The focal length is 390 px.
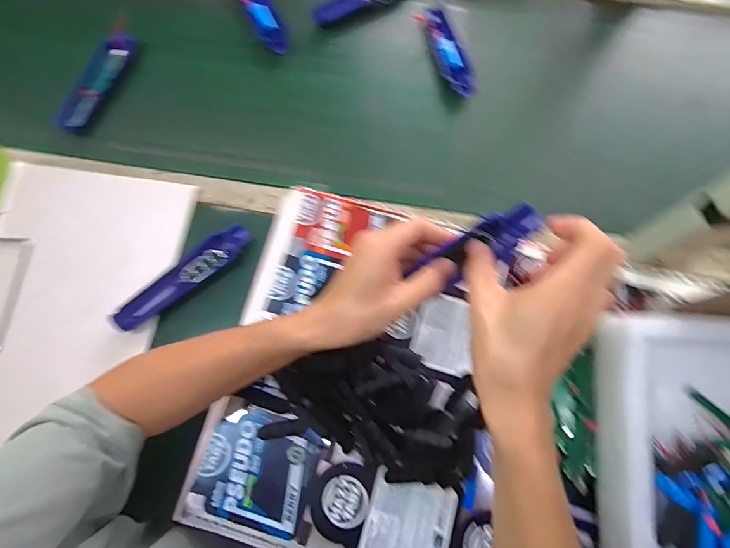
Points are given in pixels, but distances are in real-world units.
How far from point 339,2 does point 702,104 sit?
1.815 feet

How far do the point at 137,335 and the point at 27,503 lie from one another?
21.6 cm

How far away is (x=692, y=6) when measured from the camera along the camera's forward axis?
1.949 feet

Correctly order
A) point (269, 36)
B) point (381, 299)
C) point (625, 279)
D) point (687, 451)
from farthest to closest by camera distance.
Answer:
point (269, 36)
point (625, 279)
point (687, 451)
point (381, 299)

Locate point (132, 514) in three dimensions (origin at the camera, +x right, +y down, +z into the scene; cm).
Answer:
(-23.3, 24.1, 39.6)

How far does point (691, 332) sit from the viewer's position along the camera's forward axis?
14.43 inches

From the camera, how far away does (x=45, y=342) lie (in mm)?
471

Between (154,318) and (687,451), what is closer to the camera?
(687,451)

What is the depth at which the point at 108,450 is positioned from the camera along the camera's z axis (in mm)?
316

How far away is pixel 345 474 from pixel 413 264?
23.2 centimetres

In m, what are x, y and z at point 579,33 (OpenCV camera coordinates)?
(0.337, -0.376, 0.618)

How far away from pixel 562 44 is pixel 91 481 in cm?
79.8

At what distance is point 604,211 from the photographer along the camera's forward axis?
1.932 feet

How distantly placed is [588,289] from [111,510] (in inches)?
17.33

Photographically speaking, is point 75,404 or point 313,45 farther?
point 313,45

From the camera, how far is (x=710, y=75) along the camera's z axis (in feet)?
1.890

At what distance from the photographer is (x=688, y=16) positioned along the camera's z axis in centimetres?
59.0

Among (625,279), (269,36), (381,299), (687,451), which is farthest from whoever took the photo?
(269,36)

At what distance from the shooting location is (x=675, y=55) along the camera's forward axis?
0.589 m

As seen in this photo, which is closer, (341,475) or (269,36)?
(341,475)

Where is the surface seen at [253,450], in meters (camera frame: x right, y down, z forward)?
(-0.115, 0.182, 0.408)

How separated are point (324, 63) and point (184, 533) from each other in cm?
61.1

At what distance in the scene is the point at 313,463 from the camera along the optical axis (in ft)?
1.313
